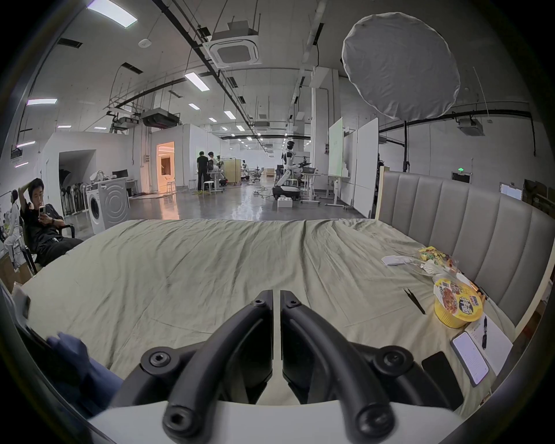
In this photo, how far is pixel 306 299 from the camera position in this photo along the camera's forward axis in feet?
1.228

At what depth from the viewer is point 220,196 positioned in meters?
4.926

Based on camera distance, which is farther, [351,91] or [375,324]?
[351,91]

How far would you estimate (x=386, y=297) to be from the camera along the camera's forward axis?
1.168ft

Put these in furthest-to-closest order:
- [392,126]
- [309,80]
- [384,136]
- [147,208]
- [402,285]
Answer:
[384,136] > [392,126] > [309,80] > [147,208] > [402,285]

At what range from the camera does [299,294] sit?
0.397 metres

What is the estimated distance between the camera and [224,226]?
2.859 ft

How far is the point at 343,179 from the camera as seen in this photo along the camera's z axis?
3.877 m

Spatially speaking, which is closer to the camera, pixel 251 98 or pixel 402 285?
pixel 402 285

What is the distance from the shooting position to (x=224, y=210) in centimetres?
345.3

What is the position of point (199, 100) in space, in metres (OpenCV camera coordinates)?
(-3.555, -5.553, 5.582)

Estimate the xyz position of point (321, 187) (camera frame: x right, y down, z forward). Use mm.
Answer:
(1535, -1226, 5539)

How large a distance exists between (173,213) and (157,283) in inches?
136.76

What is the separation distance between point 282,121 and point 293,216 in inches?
251.30

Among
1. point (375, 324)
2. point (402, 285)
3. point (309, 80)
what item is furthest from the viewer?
point (309, 80)

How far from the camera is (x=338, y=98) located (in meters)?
4.828

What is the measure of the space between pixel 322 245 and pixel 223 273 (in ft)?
1.334

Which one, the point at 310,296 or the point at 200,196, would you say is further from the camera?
the point at 200,196

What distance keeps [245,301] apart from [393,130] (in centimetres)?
1031.8

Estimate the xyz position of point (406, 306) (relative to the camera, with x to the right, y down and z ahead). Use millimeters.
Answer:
(341, 222, 307)

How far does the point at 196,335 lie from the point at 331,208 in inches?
139.76

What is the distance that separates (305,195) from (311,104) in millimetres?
3860

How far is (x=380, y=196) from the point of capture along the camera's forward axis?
97.7 cm
